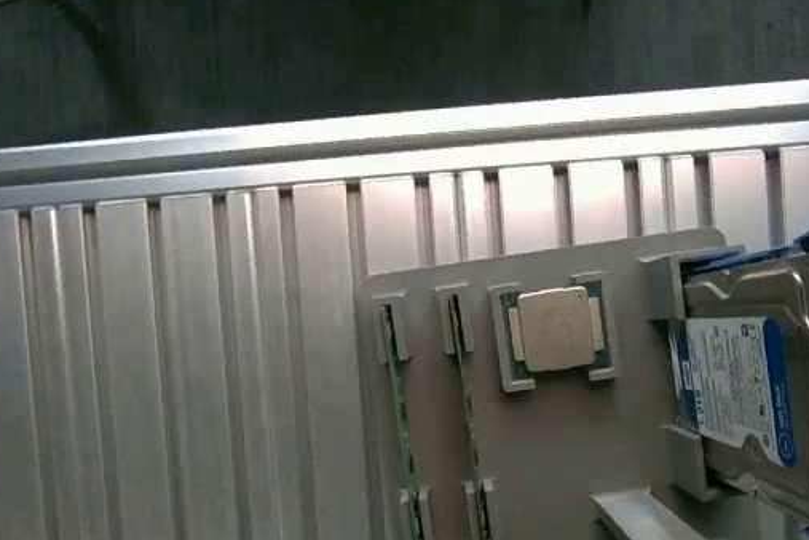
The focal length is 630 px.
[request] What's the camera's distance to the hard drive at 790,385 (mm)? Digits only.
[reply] 233
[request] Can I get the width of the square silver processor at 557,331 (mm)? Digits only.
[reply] 38
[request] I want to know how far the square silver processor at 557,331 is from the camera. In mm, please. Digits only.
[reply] 341
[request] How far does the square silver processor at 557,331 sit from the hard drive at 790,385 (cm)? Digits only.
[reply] 13
